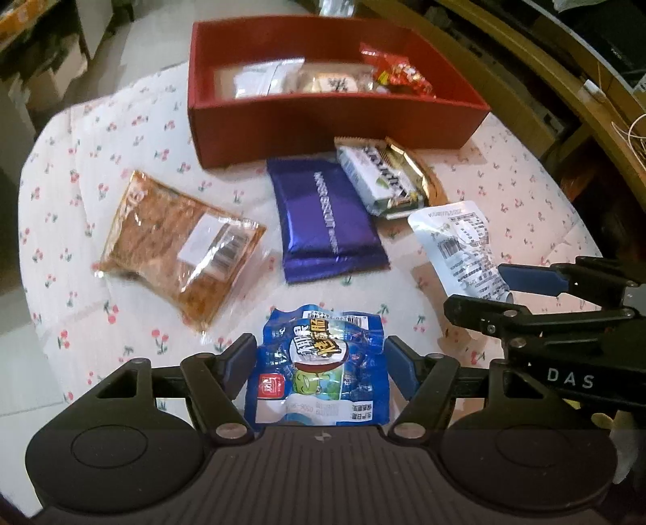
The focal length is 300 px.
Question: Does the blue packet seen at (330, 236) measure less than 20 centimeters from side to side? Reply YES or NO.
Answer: YES.

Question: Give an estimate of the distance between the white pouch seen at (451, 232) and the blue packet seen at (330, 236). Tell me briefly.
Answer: Approximately 8.5 centimeters.

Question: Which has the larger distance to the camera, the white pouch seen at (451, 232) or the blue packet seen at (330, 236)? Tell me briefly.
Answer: That's the blue packet.

